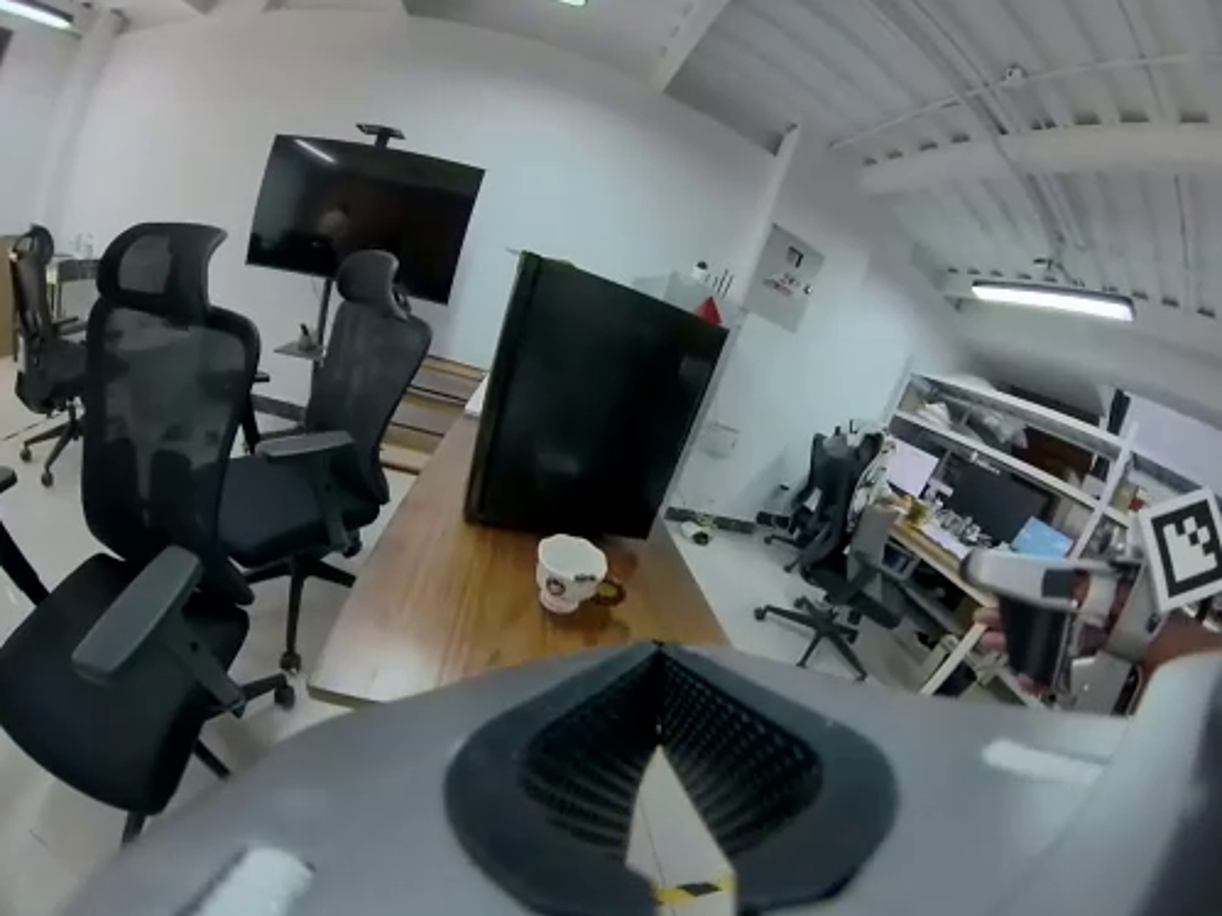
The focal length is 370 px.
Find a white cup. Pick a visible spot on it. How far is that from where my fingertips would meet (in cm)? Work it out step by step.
Where the fingertips would meet: at (669, 633), depth ≈ 11.0 cm
White cup: at (581, 576), depth ≈ 48.5 cm
Ahead = object depth - fingertip depth = 48.5 - 11.0 = 37.5 cm
Right of the fingertips ≈ -9.3 cm
Down from the fingertips ≈ 10.0 cm
Straight-line distance = √(ahead² + right² + down²) = √(37.5² + (-9.3)² + 10.0²) = 39.9 cm
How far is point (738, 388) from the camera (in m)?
2.41
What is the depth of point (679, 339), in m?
0.61
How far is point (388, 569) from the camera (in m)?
0.47
